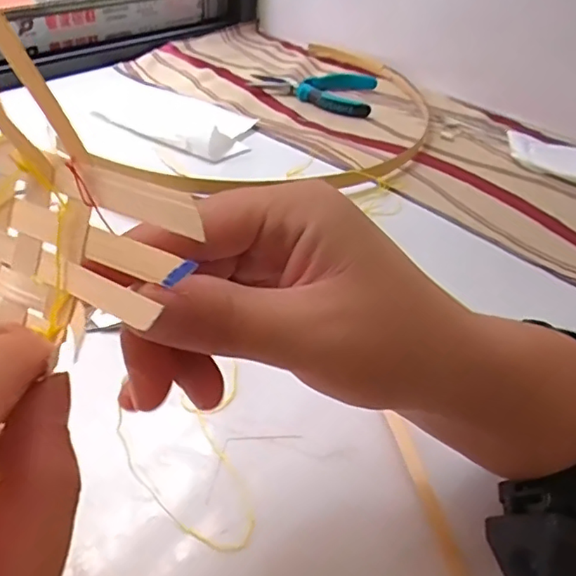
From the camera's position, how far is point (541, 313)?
0.437 m

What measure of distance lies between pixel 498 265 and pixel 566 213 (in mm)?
109

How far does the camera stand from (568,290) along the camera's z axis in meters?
0.426

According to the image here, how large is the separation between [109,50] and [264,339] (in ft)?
2.229

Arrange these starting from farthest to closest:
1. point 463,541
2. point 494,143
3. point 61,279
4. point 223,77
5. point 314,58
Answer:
point 314,58, point 223,77, point 494,143, point 463,541, point 61,279

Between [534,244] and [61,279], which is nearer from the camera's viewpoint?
[61,279]

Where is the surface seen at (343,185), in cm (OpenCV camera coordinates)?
(5.0, -9.1, 49.9)

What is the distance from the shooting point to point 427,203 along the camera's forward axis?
497 millimetres

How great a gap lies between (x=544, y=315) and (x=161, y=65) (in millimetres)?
524

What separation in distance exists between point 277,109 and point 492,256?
0.302m

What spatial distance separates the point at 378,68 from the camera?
70.9 centimetres

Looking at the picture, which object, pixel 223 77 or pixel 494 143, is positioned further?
pixel 223 77

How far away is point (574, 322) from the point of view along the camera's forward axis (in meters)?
0.425

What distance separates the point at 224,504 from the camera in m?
0.270

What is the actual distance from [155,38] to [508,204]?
0.511 m

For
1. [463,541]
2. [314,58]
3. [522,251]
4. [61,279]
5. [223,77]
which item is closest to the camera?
[61,279]

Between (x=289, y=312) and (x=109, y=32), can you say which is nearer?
(x=289, y=312)

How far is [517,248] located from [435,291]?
0.947ft

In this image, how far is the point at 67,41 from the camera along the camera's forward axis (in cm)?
67.7

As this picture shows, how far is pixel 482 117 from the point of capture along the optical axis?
638 mm

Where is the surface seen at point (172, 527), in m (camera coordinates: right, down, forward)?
(-0.053, 0.109, 0.258)

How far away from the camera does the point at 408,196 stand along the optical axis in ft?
1.644

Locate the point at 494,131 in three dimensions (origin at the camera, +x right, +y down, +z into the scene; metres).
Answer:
(0.228, -0.173, 0.617)
